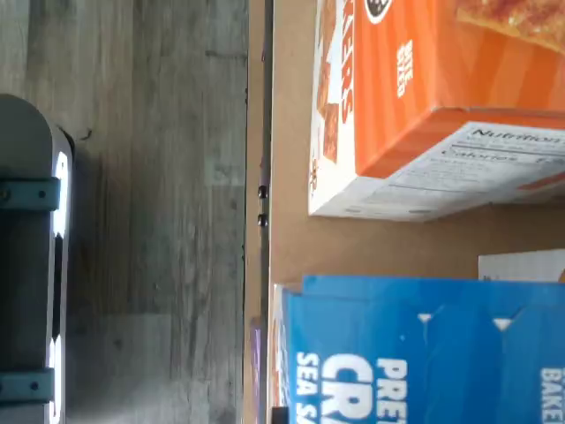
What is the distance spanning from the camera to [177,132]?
1059 mm

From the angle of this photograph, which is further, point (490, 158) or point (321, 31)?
point (321, 31)

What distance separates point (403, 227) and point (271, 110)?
0.367 ft

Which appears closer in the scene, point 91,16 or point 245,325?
point 245,325

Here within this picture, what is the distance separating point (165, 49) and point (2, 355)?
663 millimetres

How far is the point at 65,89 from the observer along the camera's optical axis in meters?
1.044

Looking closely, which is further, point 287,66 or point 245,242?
point 245,242

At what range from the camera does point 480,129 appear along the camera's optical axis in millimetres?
135

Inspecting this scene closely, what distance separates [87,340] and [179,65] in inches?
22.08

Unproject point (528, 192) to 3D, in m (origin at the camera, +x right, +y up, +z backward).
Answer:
(0.099, 0.012, -0.223)

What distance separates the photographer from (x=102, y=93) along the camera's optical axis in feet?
3.449

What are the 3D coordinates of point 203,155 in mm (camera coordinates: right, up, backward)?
(-172, 133, -1060)

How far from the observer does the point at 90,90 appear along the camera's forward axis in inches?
41.32

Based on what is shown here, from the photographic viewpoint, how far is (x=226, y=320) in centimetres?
102.9

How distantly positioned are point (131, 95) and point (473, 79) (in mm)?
1023

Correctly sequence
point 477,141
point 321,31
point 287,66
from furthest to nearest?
point 287,66 → point 321,31 → point 477,141

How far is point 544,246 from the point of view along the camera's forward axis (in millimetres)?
339

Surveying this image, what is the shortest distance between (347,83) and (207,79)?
91.1cm

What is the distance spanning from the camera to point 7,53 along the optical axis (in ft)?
3.409

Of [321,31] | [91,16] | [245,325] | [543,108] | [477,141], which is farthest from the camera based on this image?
[91,16]

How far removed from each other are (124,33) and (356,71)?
0.991 metres

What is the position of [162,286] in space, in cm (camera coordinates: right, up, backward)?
(-24.4, -12.5, -102.3)

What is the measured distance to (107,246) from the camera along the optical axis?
1021mm
